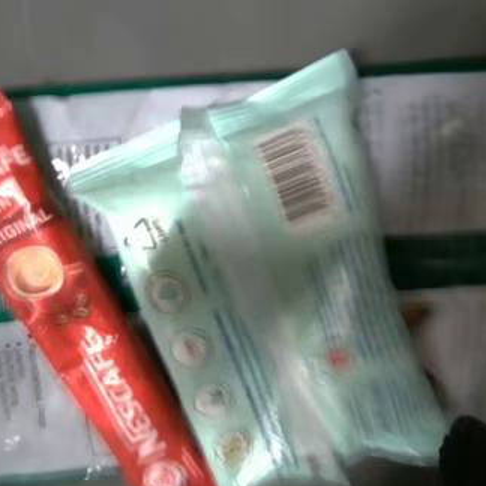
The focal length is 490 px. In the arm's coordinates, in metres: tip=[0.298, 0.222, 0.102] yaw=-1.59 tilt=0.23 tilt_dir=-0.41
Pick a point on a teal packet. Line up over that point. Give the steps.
Teal packet: at (240, 306)
Where the gripper would land: (187, 328)
Offset right in the image ≈ 0.017 m
Offset up in the image ≈ 0.006 m
Image right, in the arm's axes = (cos(yaw), sin(yaw)) = (cos(-1.59), sin(-1.59)) = (-0.019, -1.000)
Image up, in the arm's axes = (-sin(yaw), cos(yaw)) = (1.000, -0.019)
Move = offset right × image right + offset up × image up = 0.017 × (-0.019, -1.000) + 0.006 × (1.000, -0.019) = (0.006, -0.017) m
Target = tip + move = (0.298, 0.222) + (0.006, -0.017) = (0.304, 0.205) m
Length of the move = √(0.006² + (-0.017)²) = 0.018 m
Lined up before the move (within 0.02 m)? 0.018 < 0.02, so yes
